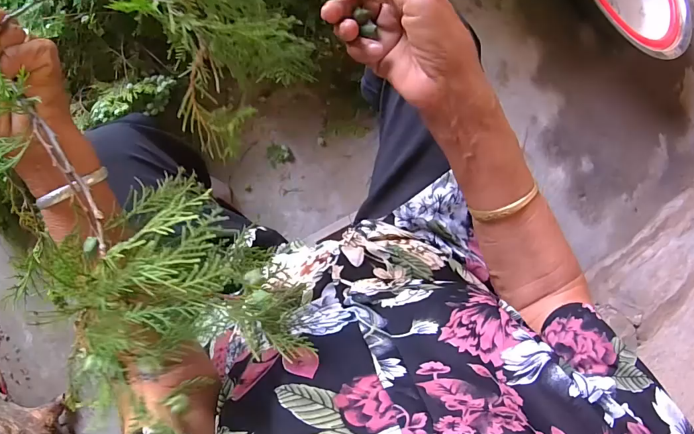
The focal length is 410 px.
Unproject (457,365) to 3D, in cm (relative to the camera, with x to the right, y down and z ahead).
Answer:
(6.8, 8.6, 22.5)

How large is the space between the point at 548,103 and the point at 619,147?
23.4 centimetres

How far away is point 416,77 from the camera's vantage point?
0.853ft

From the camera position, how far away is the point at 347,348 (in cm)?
25.7

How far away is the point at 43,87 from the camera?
19.3 cm

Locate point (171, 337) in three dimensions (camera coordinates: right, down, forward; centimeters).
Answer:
(-8.5, 6.0, 18.2)

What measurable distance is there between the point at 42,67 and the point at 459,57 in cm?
26.2

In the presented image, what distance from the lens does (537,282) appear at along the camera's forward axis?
12.02 inches

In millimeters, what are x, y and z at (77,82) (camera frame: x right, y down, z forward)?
(-563, -303, 704)

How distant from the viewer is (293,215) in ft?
2.82

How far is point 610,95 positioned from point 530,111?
10.33 inches

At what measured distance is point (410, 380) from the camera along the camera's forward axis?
0.22 meters

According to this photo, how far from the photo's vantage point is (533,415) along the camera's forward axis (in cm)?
20.0

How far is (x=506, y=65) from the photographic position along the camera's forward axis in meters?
0.86

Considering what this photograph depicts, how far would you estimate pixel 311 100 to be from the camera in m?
0.85
